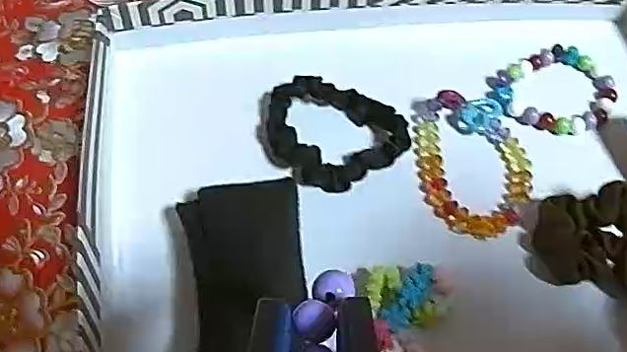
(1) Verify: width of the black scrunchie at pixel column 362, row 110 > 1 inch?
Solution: Yes
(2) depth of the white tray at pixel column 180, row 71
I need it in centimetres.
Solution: It's roughly 32.2 centimetres from the lens.
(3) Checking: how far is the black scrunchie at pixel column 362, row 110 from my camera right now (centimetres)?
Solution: I'd say 30.3 centimetres.
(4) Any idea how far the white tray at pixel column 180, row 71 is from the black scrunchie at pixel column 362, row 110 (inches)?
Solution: Just about 4.0 inches.
